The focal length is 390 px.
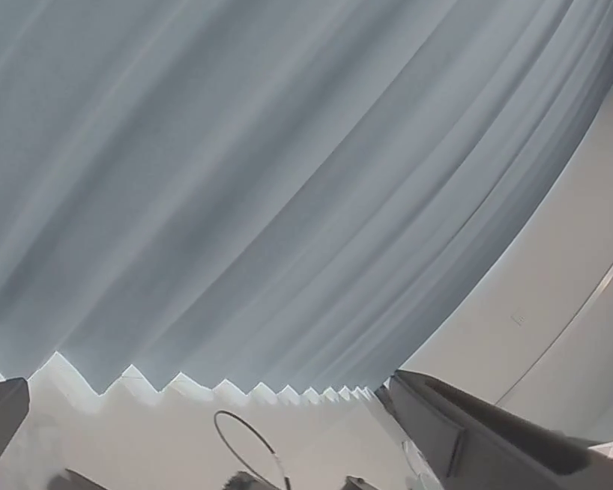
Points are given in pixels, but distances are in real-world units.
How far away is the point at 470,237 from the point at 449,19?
103.8 cm

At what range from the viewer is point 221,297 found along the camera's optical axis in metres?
0.865

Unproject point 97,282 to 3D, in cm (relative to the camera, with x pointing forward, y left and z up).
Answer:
(53.9, 31.7, -6.6)

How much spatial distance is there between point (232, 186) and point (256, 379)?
81.2cm

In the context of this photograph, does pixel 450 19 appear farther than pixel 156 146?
Yes

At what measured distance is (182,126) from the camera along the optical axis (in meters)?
0.500

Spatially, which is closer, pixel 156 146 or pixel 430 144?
pixel 156 146

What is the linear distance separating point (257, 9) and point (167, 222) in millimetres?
398

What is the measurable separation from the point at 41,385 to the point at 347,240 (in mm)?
792

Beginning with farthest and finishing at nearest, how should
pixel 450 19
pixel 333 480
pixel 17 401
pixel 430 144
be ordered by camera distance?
pixel 333 480, pixel 430 144, pixel 450 19, pixel 17 401

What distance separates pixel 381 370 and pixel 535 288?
1026 mm

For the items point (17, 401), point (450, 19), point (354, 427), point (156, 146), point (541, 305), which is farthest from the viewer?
point (541, 305)

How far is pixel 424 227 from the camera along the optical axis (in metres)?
1.264

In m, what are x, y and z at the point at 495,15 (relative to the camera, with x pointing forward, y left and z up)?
(0.798, -0.470, 0.507)

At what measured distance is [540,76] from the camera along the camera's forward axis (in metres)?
1.210

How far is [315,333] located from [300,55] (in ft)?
3.108

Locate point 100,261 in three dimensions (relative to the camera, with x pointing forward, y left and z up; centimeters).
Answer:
(52.6, 30.4, -3.0)

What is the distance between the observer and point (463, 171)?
1.200m

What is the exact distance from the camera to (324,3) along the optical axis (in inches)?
19.28

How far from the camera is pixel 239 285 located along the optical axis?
0.863 metres

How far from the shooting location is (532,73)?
3.765 feet

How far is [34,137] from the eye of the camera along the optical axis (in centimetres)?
35.8

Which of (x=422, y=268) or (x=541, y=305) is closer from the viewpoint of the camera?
(x=422, y=268)
